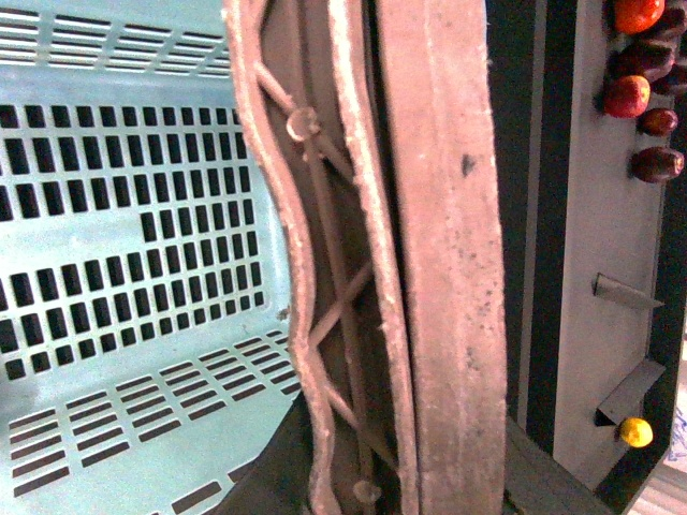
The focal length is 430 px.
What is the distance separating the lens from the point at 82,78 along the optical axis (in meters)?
0.262

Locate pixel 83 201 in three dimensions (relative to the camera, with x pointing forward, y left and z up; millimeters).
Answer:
(281, 172, 40)

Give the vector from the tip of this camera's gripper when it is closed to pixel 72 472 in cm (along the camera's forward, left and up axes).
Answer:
(12.5, 15.4, -9.2)

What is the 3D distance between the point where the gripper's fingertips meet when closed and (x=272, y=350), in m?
0.247

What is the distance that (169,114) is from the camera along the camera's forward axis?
30.3 centimetres

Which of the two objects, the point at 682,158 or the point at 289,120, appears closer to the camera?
the point at 289,120

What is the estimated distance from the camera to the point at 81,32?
0.695ft

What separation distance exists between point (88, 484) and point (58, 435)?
0.171 ft

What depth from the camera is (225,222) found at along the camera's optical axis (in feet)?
1.132

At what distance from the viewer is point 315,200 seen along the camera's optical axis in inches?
2.85

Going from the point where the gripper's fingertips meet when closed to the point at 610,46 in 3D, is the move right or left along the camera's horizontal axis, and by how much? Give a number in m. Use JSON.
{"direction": "right", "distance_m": 0.484}

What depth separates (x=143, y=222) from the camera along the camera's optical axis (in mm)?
307

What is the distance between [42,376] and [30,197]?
0.116 m

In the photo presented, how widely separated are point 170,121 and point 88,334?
0.522 feet

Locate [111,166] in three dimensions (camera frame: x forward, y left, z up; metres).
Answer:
(0.289, 0.157, 0.064)

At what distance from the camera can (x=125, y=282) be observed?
0.997ft

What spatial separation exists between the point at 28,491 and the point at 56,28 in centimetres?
23.0

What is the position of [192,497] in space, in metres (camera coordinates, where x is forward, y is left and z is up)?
(0.213, 0.075, -0.118)

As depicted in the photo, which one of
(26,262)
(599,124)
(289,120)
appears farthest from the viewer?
(599,124)

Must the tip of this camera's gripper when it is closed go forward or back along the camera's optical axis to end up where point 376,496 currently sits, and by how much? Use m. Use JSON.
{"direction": "back", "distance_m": 0.031}

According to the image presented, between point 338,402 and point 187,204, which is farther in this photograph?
point 187,204

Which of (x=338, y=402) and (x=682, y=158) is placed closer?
(x=338, y=402)

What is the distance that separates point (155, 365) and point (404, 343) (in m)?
0.298

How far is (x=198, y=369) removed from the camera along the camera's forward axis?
1.028 ft

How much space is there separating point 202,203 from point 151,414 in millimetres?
155

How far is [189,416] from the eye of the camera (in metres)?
0.265

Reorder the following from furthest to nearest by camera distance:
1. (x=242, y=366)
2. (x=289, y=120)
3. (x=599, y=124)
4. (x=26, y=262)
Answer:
(x=599, y=124), (x=242, y=366), (x=26, y=262), (x=289, y=120)
